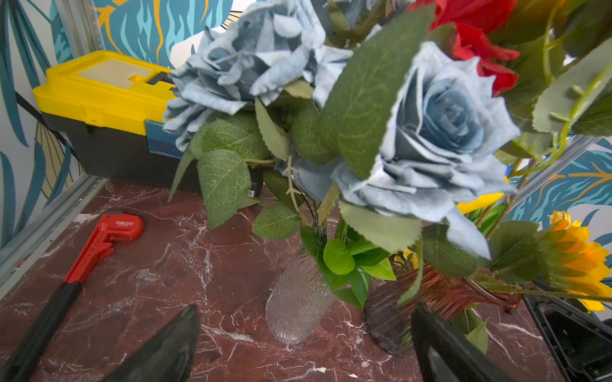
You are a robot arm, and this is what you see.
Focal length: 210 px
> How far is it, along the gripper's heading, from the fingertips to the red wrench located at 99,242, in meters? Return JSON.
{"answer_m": 0.19}
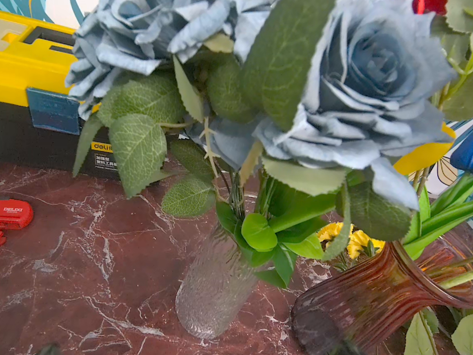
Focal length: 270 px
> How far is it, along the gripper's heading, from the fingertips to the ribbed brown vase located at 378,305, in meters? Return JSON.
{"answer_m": 0.16}
